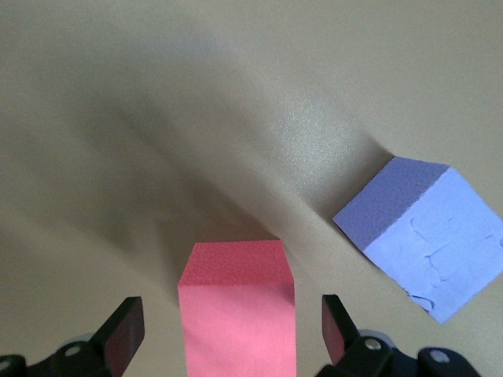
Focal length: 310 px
Which side edge of the image is the pink block seen at (236, 296) not nearer to than the purple block seen at (418, 220), left or right?
A) left B) right
-> B)
Is a leftward move in the image the correct choice for getting from the purple block seen at (418, 220) to the pink block seen at (236, 296)?
A) no B) yes
-> B)
Reading the photo row by row from the bottom, which of the pink block seen at (236, 296) or the purple block seen at (418, 220) would you reach first?
A) the purple block B) the pink block
-> B)
If detections are sorted by top-left-origin y in ascending order, which comes first, the purple block seen at (418, 220) or the pink block seen at (236, 296)?
A) the pink block B) the purple block
-> B)
